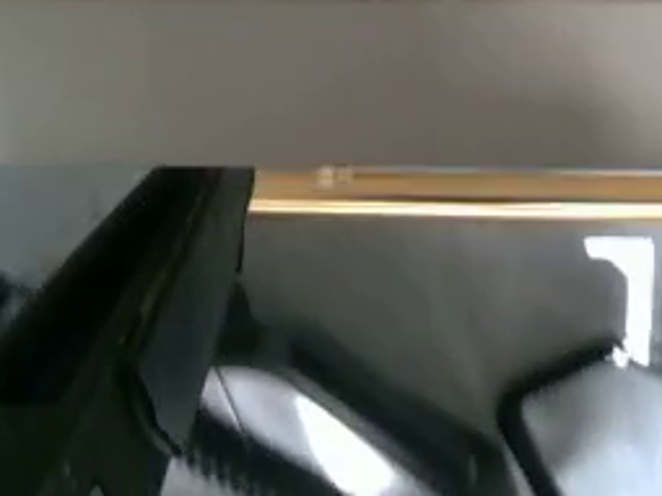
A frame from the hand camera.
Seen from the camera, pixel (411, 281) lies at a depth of 0.716 meters.
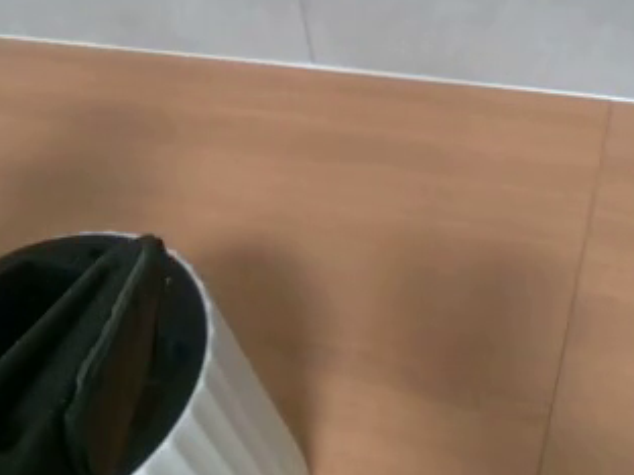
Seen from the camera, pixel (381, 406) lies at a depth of 0.484 meters.
